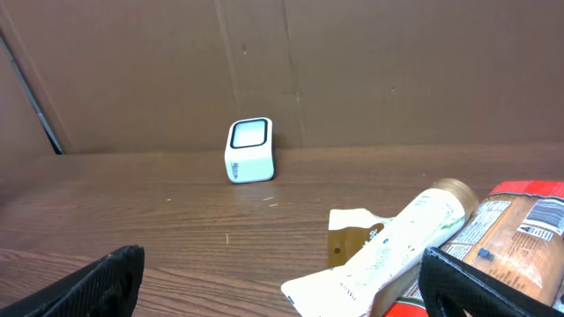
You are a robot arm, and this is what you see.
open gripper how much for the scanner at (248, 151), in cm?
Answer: 9.3 centimeters
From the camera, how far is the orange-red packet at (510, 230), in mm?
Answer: 256 millimeters
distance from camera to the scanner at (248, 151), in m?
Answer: 0.532 meters
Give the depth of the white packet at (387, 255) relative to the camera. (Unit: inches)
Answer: 9.5 inches
